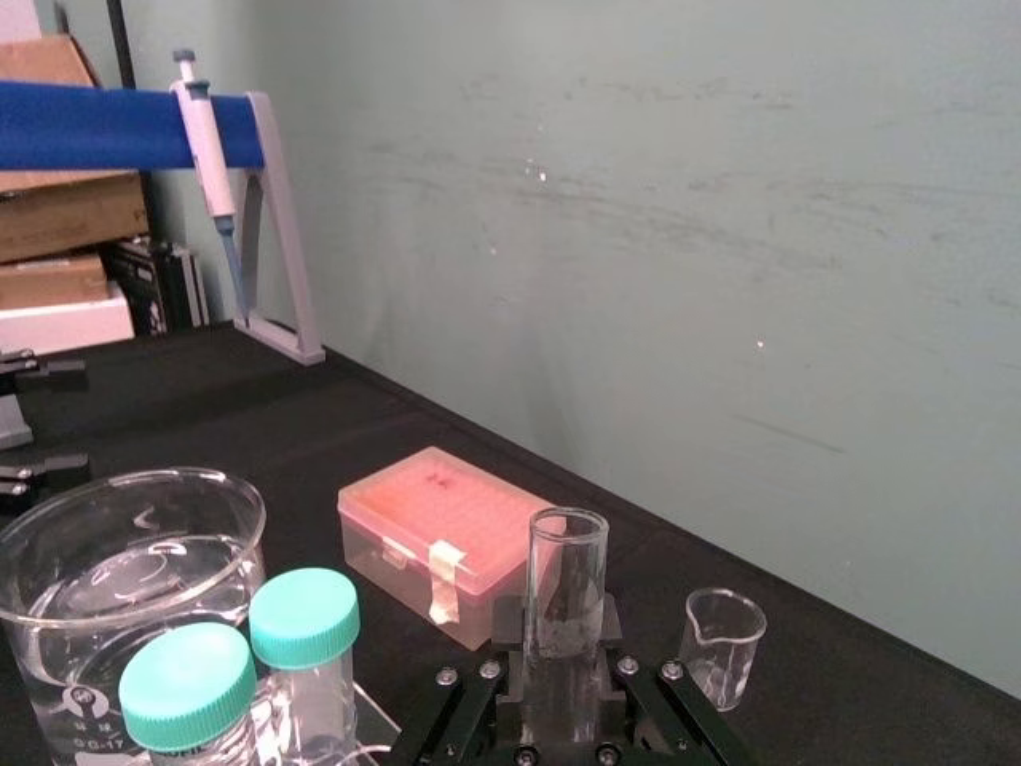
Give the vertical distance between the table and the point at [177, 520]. The point at [177, 520] is 10.5cm above the table.
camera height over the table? The camera is 28.1cm above the table.
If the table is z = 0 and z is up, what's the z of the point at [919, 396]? Measured up from the table, the point at [919, 396] is at 4.7cm.
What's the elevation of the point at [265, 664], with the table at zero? Relative to the table, the height of the point at [265, 664] is 11.6cm.
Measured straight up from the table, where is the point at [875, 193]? The point at [875, 193] is 21.8cm above the table.
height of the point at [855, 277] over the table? Measured up from the table, the point at [855, 277] is at 14.2cm.
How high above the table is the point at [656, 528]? The point at [656, 528] is 0.0cm above the table.
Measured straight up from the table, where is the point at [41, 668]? The point at [41, 668] is 10.6cm above the table.
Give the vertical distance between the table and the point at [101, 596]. Measured up from the table, the point at [101, 596] is at 9.8cm.
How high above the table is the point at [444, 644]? Relative to the table, the height of the point at [444, 644] is 0.0cm.
